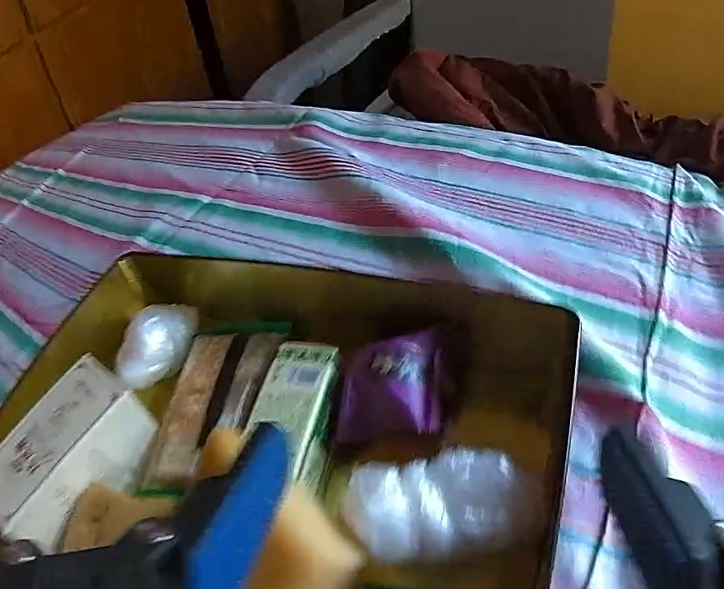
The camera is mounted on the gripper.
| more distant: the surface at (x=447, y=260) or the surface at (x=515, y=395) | surface at (x=447, y=260) |
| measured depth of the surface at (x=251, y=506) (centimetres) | 9.7 |
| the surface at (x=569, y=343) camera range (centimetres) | 19.0 |
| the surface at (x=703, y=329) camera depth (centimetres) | 23.1 |
